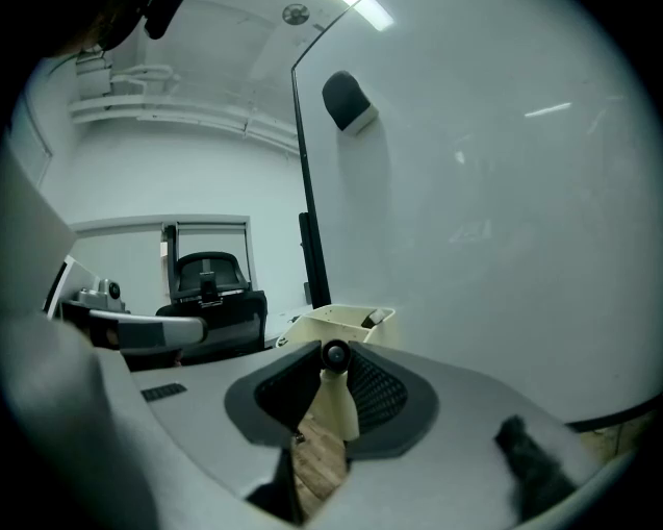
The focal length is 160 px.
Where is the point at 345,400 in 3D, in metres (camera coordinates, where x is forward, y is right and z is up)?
(0.103, 0.010, -0.108)

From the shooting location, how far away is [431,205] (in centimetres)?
12.5

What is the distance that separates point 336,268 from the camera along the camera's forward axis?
0.757 feet

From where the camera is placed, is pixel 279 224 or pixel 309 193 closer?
pixel 309 193

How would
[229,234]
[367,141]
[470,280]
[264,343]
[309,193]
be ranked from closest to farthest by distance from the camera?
[470,280], [367,141], [309,193], [264,343], [229,234]

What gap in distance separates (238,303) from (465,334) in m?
0.779

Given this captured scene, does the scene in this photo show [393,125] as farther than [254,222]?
No

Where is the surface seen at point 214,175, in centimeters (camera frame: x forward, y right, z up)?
(130.7, -123.1, 94.1)

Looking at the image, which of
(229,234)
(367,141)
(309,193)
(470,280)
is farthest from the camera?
(229,234)

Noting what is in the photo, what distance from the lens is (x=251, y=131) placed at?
1361mm

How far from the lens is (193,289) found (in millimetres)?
524

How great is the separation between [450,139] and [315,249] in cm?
22.8

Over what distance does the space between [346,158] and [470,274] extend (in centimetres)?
20.4

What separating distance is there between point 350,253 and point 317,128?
0.239 metres

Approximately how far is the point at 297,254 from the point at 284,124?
161.0 cm

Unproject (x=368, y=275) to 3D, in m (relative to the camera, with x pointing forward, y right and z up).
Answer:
(0.188, 0.046, -0.013)

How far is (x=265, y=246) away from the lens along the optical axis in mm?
1634

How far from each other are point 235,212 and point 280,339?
1691 millimetres

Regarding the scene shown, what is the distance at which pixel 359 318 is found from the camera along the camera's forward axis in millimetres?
187

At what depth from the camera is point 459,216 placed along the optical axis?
4.23 inches

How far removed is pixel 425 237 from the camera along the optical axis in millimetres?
133

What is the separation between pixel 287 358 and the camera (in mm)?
77

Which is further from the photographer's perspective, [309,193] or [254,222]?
[254,222]
